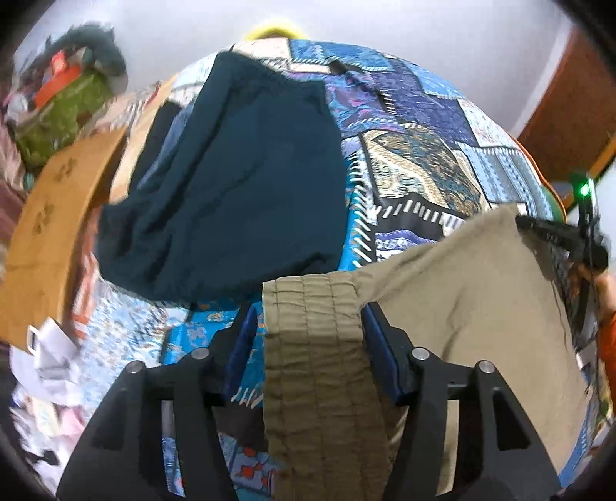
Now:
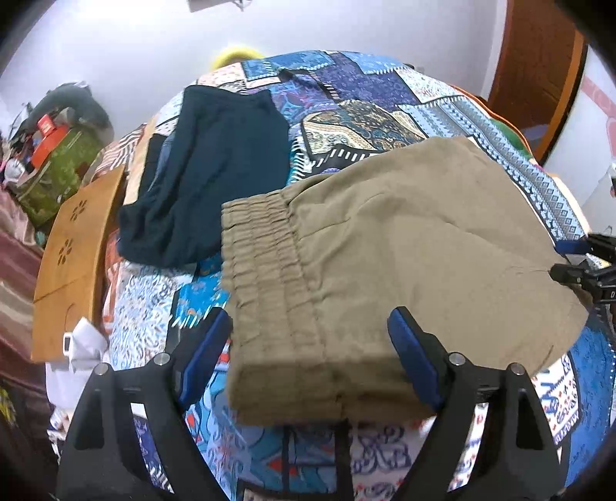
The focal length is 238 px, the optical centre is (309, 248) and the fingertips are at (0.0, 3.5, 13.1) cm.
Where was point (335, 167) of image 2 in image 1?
[410, 229]
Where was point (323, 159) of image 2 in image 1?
[392, 208]
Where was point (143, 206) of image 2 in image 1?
[133, 208]
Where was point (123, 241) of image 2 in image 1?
[100, 253]
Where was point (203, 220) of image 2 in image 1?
[214, 246]
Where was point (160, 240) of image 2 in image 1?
[149, 265]
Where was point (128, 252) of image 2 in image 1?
[105, 270]
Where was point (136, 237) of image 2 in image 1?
[118, 253]
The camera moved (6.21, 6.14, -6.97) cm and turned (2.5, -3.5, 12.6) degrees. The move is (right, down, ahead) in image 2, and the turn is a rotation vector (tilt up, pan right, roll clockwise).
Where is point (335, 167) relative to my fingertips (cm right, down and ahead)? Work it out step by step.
Same point in image 1: (410, 229)
Lens distortion: small
Without the rotation = (410, 229) rotated by (-2.5, 3.5, -12.6) degrees = (421, 215)
Disparity in x = 421 - 335 = 86 px
Pixels from centre = 421 - 309 = 112 px
Depth = (focal length * move right - pixels from centre * move ahead) / disparity = (238 * 6.21 - 112 * (-6.97)) / 86 = (1477.98 - (-780.64)) / 86 = 2258.62 / 86 = 26.3 cm
Right of the camera: about 3.1 cm
Down from the camera: about -9.4 cm
Offset = (right, down, depth) - fingertips = (3.1, -9.4, 26.3) - (0.0, 3.5, 13.1) = (3.1, -12.9, 13.2) cm
If I closed now, would that point be between the fingertips? no
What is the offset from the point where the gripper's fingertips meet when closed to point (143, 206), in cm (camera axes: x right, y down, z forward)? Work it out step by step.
Same point in image 1: (133, 208)
Lens distortion: too large to triangulate
Estimated depth: about 25.0 cm
Right of the camera: about -21.7 cm
Down from the camera: about -5.4 cm
Offset = (right, down, depth) - fingertips = (-21.7, -5.4, 25.0) - (0.0, 3.5, 13.1) = (-21.7, -8.9, 11.9) cm
If I closed now, would that point be between the fingertips? no
